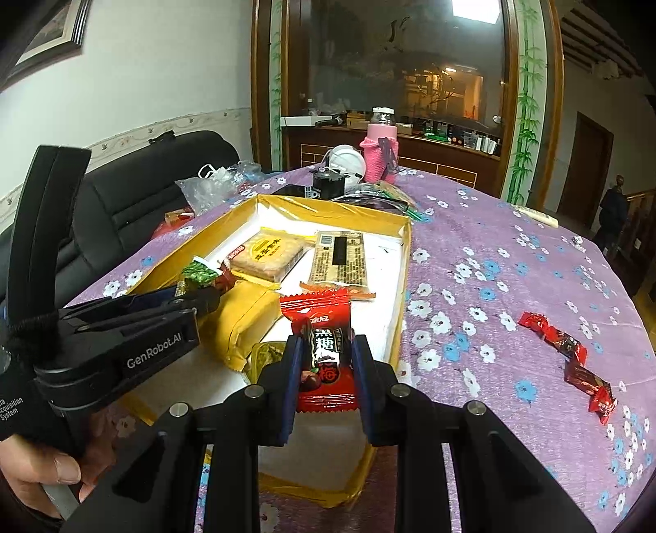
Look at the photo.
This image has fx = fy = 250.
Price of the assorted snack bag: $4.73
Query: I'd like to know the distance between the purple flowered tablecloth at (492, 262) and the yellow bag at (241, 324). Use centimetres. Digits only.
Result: 33.7
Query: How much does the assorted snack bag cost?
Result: The assorted snack bag costs $4.73.
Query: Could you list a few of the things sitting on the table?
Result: Tray, wrapped snacks, bottle, headphones
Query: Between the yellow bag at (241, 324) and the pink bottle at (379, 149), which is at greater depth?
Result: pink bottle
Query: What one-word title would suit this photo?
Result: Snacks
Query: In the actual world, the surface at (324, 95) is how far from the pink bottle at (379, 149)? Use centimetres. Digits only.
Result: 115.1
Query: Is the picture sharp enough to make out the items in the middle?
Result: Yes, the items in the middle are fairly sharp and clearly visible.
